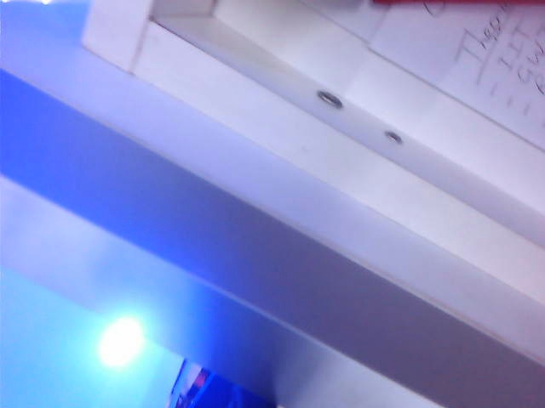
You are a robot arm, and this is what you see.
What's the depth to point (248, 391)? In inches, please. A rough figure will do. Leave out the unit.

3

If I'm looking through this camera, how far away is point (247, 394)? In inches, please. A rough figure will do. Leave out the unit.

3

Say the depth of point (263, 392). In inches, please. A rough figure will do. Leave out the unit.

3

Distance of point (260, 376) from the lens? In inches, please. A rough figure will do. Leave out the unit.

3

